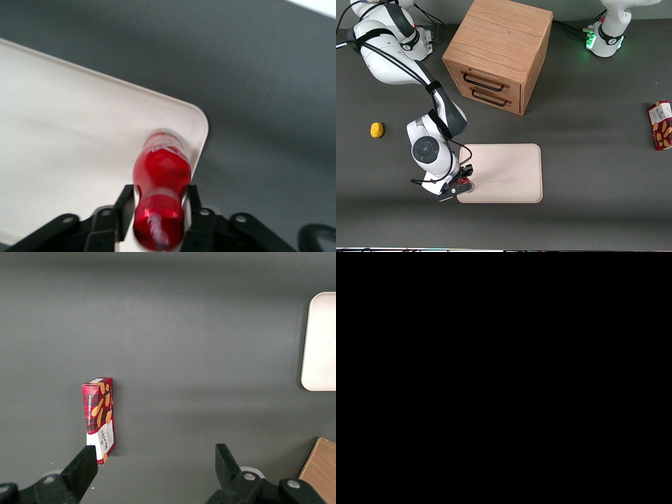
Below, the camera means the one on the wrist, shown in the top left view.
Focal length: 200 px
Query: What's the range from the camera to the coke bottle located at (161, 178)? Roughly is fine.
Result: ~6 inches
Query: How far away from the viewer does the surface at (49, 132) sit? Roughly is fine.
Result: ~11 inches
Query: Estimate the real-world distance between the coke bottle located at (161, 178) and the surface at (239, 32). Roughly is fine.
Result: ~10 inches
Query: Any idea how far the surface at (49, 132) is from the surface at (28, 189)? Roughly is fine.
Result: ~3 inches
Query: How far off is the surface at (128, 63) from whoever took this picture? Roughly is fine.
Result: ~11 inches
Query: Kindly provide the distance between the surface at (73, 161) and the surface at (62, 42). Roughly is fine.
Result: ~7 inches
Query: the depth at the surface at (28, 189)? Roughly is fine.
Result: ~11 inches
